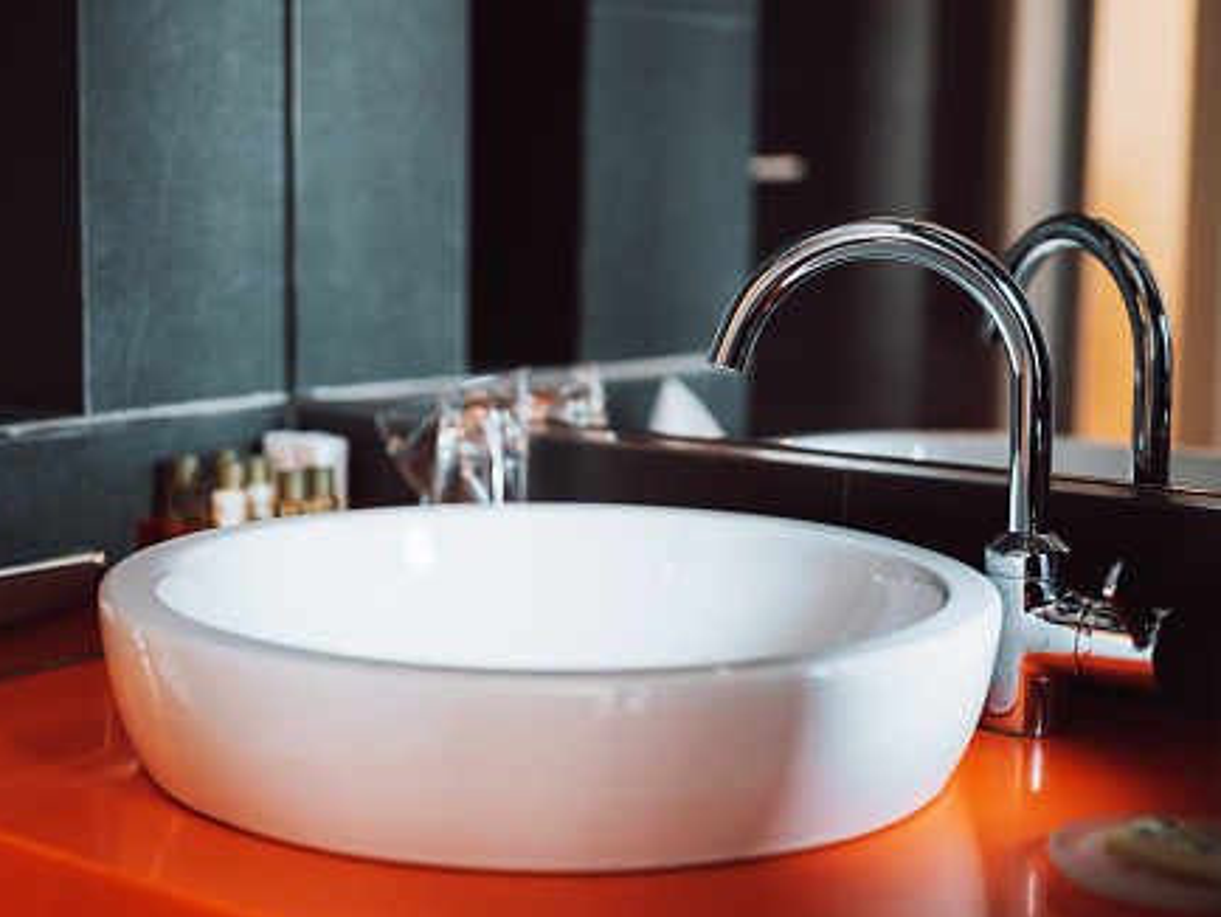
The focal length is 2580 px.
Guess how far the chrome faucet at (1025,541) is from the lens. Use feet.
Approximately 4 ft.
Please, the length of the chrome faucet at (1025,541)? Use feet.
Approximately 1 ft.
